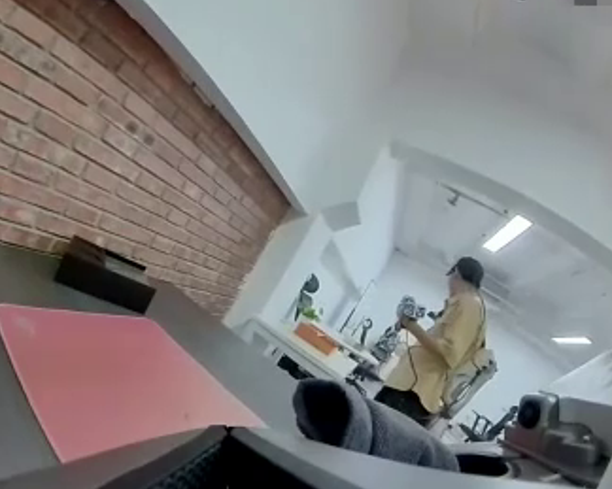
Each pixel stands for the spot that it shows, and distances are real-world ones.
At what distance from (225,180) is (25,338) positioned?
989 mm

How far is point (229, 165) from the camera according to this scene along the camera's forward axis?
3.781 ft

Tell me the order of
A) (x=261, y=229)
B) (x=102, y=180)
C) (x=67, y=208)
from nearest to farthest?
(x=67, y=208) < (x=102, y=180) < (x=261, y=229)

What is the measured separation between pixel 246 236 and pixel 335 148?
2.328ft

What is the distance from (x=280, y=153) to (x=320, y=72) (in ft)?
1.357

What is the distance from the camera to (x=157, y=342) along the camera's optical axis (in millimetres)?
550

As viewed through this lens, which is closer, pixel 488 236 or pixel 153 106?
pixel 153 106

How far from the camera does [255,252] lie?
1649 mm

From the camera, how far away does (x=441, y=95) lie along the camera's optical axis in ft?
5.966

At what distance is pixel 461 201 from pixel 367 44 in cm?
272.6

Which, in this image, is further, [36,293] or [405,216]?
[405,216]

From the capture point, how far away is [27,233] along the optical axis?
516 mm

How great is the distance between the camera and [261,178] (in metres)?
1.395

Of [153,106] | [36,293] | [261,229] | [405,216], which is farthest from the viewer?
[405,216]

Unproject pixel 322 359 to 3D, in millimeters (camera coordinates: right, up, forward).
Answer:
(102, -593, 1435)

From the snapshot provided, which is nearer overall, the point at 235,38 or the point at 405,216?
the point at 235,38

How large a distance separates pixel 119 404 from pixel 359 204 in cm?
166.1

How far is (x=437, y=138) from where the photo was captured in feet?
5.693

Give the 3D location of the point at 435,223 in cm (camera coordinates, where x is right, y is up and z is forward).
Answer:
(204.4, 35.4, 461.1)

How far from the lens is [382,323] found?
518.5cm

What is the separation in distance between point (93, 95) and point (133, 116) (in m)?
0.135

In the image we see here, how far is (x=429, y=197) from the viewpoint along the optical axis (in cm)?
401.4

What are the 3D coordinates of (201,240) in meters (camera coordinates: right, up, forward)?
(-0.445, 0.025, 1.176)
